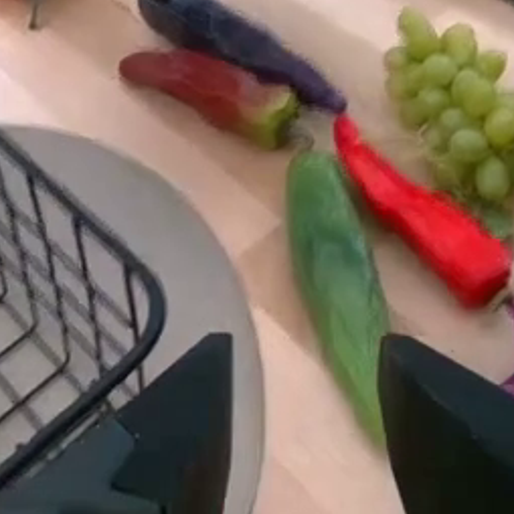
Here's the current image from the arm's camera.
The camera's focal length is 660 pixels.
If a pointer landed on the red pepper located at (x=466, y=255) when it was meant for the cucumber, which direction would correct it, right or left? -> left
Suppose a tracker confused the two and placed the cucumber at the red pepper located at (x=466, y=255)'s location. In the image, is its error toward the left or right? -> right
